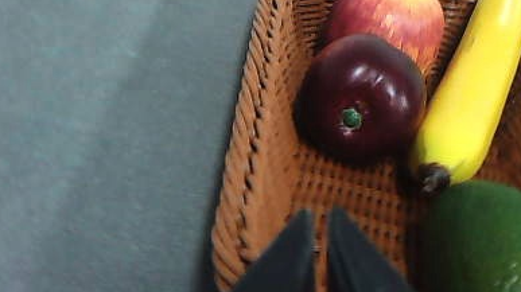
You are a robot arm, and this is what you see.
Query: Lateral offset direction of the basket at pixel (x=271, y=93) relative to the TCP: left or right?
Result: left
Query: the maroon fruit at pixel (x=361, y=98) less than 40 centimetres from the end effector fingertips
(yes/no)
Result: Yes
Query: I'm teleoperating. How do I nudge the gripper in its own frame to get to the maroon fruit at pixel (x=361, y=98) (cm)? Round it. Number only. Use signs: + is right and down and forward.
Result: 2, 4, 17
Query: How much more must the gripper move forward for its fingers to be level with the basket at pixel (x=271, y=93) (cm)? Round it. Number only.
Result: 13
